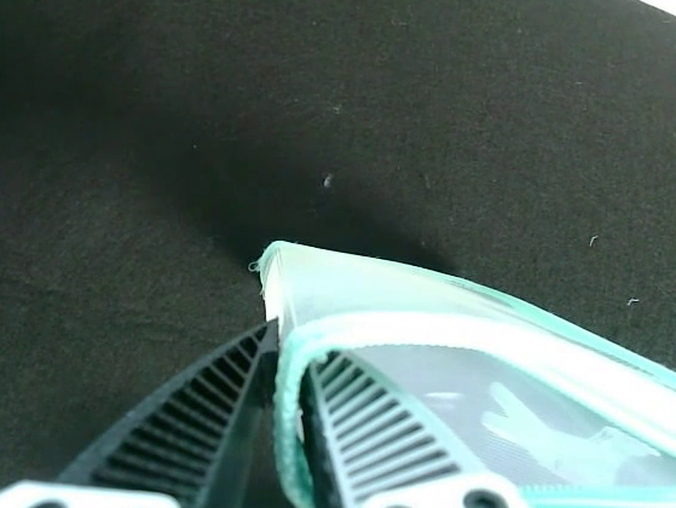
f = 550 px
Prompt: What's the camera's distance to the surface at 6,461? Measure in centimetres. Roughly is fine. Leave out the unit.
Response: 23

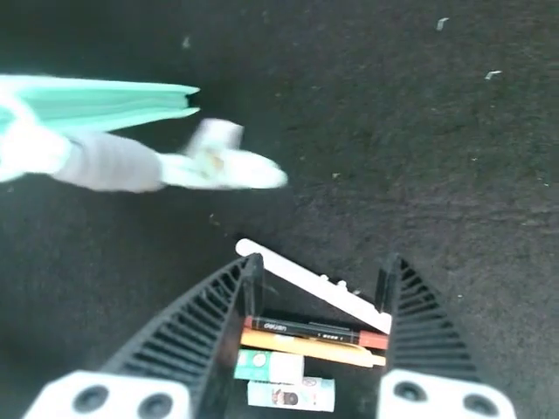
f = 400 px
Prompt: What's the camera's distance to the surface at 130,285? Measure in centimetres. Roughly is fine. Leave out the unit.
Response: 31

